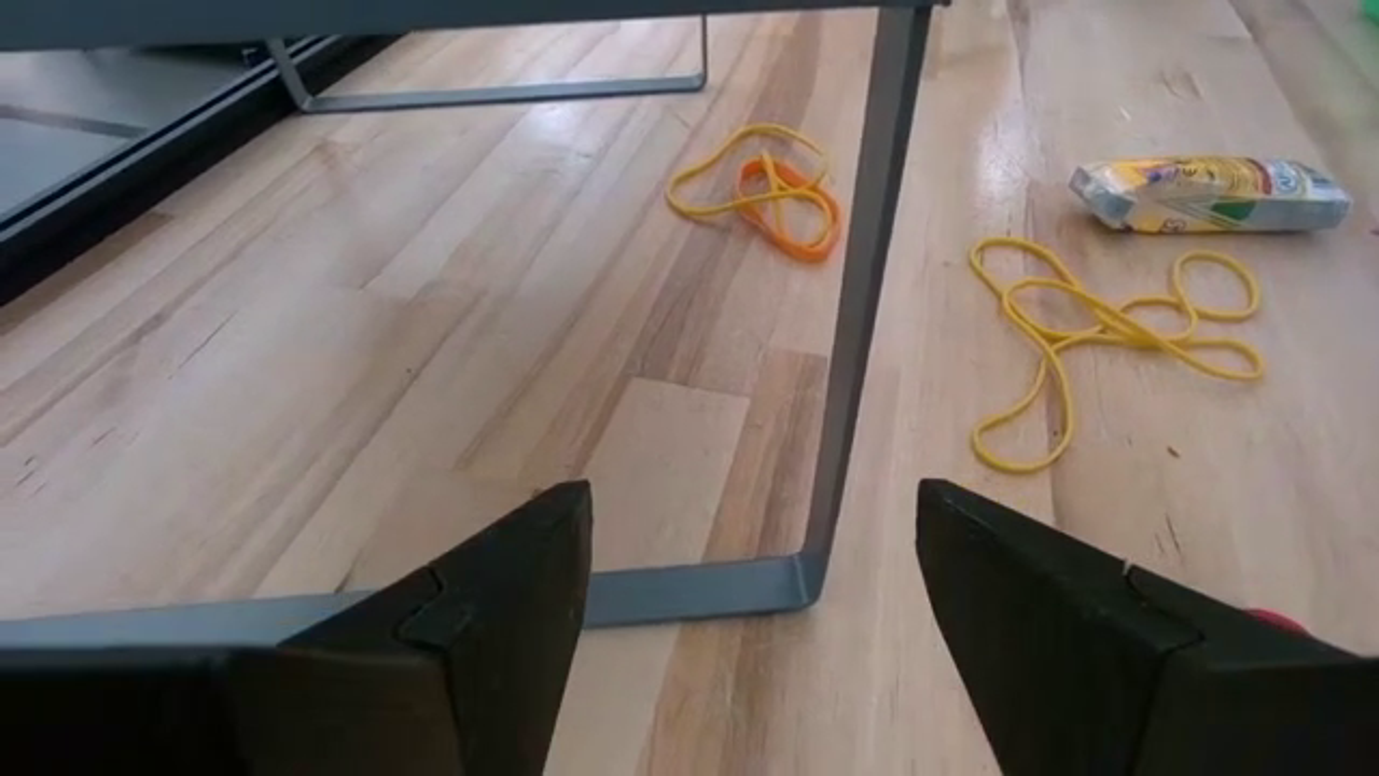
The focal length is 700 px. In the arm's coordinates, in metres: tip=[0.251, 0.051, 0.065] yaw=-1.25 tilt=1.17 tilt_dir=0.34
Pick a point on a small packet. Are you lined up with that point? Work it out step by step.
Small packet: pixel (1207, 197)
Spot straight below the gripper: (757, 715)
Gap right in the image ≈ 0.191 m
Gap up in the image ≈ 0.186 m
Image right, in the arm's axes = (cos(yaw), sin(yaw)) = (cos(-1.25), sin(-1.25)) = (0.315, -0.949)
Image up, in the arm's axes = (-sin(yaw), cos(yaw)) = (0.949, 0.315)
Move = gap right × image right + gap up × image up = 0.191 × (0.315, -0.949) + 0.186 × (0.949, 0.315) = (0.237, -0.123) m
Goal = tip + move = (0.251, 0.051) + (0.237, -0.123) = (0.488, -0.072) m
Length of the move = √(0.237² + (-0.123)²) = 0.267 m
Lined up (within 0.02 m)? 0.267 ≥ 0.02, so no
